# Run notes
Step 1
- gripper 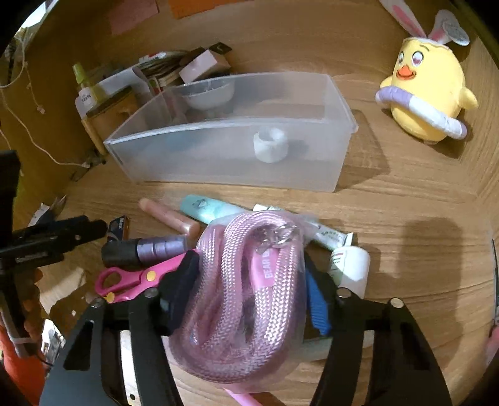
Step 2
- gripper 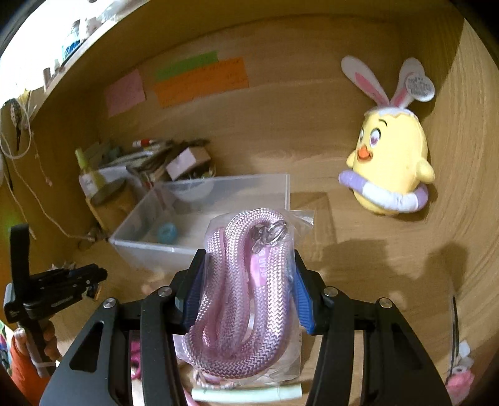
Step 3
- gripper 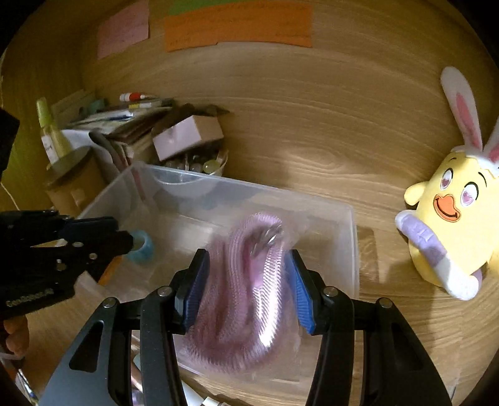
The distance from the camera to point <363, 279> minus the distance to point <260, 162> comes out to -4.1 inches.
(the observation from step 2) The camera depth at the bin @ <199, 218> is 14.3 inches.
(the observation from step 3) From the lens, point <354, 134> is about 8.3 inches away.
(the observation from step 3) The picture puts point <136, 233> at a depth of 8.0 inches.
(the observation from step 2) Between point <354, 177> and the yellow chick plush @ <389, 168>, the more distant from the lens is point <354, 177>.
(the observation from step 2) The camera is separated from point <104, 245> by 14.0 inches.
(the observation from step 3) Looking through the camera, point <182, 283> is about 3.2 inches away.
